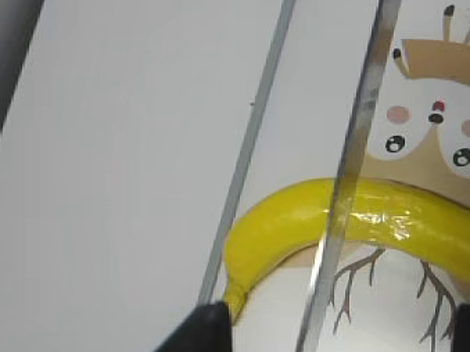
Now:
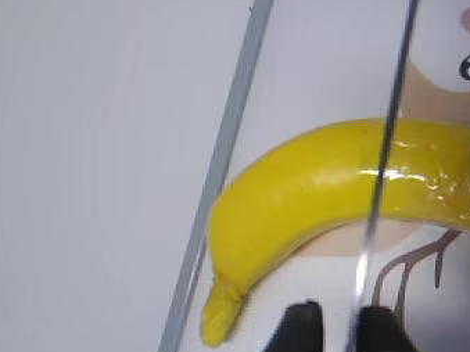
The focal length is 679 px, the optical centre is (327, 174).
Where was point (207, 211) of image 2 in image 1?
[221, 237]
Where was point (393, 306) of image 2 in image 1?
[342, 299]
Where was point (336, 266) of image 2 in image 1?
[304, 274]
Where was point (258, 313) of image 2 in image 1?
[255, 305]
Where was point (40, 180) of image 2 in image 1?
[107, 218]
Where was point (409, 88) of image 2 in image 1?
[353, 157]
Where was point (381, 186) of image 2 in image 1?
[333, 219]
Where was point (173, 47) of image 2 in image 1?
[200, 128]
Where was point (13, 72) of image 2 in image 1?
[88, 144]
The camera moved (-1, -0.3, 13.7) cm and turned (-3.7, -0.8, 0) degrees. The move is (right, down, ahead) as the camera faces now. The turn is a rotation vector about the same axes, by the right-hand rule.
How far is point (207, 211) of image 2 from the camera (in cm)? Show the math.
Same point in image 1: (221, 237)
Lens distortion: small
With the camera's turn undone = (221, 237) rotated by (3.7, 0.8, 0) degrees = (231, 193)
Parallax in x = 231 - 207 = 24 px
Pixels from centre = 231 - 327 = -96 px
Depth = (focal length * move right - pixels from centre * move ahead) / parallax = (679 * (-1) - (-96) * 13.7) / 24 = (-679 - (-1315.2)) / 24 = 636.2 / 24 = 26.5 cm
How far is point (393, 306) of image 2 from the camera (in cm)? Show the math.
Same point in image 1: (342, 299)
Lens distortion: small
With the camera's turn undone = (342, 299) rotated by (3.7, 0.8, 0) degrees = (351, 254)
Parallax in y = 254 - 306 = -52 px
Pixels from centre = 254 - 174 = 80 px
Depth = (focal length * move down - pixels from centre * move ahead) / parallax = (679 * (-0.3) - 80 * 13.7) / (-52) = (-203.7 - 1096) / (-52) = -1299.7 / (-52) = 25.0 cm
